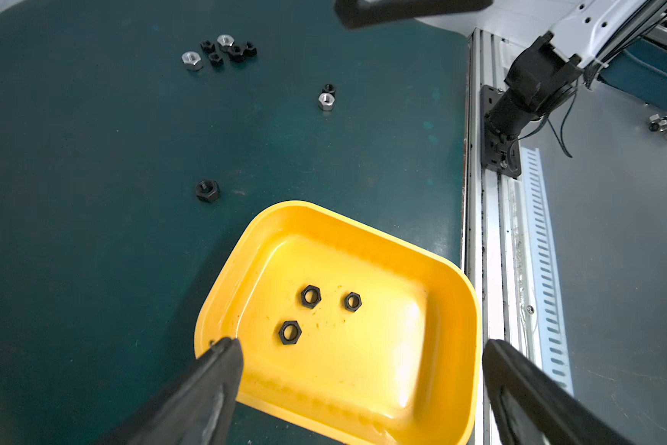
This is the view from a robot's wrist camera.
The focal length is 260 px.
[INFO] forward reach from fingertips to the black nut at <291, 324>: 12 cm
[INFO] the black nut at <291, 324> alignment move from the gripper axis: left by 7 cm, down by 13 cm
